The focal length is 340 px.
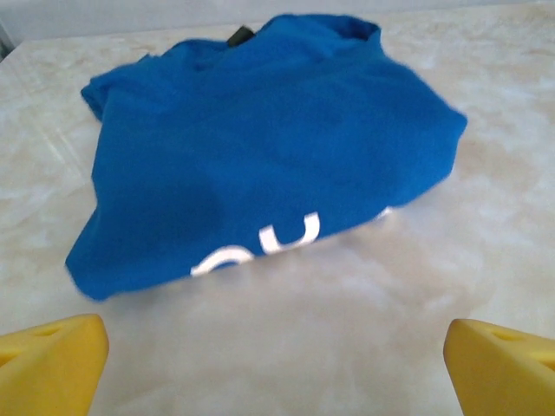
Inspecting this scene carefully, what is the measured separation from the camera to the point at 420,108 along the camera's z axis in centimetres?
16.2

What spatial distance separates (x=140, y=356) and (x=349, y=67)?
175 millimetres

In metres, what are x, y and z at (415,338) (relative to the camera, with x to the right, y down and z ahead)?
(0.060, 0.053, 0.141)

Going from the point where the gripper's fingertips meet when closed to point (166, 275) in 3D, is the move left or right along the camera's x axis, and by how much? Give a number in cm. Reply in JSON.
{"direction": "left", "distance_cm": 4.6}

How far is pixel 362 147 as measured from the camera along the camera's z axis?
160 mm

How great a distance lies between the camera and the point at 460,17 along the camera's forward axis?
351 mm

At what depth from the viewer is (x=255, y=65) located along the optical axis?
19.0 centimetres

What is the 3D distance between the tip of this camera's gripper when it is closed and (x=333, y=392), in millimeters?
55

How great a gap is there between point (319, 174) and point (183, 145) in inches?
2.51

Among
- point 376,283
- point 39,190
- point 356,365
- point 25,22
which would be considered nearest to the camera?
point 356,365

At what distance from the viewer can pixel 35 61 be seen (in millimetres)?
348

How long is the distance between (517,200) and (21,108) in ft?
1.22

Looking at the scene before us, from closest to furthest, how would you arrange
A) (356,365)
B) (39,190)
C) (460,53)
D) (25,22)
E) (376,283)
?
(356,365) → (376,283) → (39,190) → (460,53) → (25,22)

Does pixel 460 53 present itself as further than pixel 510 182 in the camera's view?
Yes

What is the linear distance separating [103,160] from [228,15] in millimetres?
322

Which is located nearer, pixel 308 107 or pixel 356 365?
pixel 356 365

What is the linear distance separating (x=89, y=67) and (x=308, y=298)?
318 millimetres

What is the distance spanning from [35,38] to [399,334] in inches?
20.17

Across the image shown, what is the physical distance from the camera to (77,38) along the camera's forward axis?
380 millimetres

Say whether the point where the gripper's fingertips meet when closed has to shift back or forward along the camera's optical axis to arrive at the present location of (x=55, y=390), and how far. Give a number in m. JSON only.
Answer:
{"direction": "back", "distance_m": 0.019}

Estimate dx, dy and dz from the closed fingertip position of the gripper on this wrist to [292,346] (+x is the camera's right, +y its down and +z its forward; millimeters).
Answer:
(8, 22, 48)

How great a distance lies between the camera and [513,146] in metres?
0.21

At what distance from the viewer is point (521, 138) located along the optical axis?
219 millimetres

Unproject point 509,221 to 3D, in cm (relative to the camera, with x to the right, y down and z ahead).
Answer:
(12.4, 0.6, 17.7)

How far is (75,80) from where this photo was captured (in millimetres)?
314

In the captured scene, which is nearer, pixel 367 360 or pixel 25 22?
pixel 367 360

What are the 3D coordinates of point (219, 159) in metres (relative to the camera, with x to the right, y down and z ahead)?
(-0.023, -0.023, 0.152)
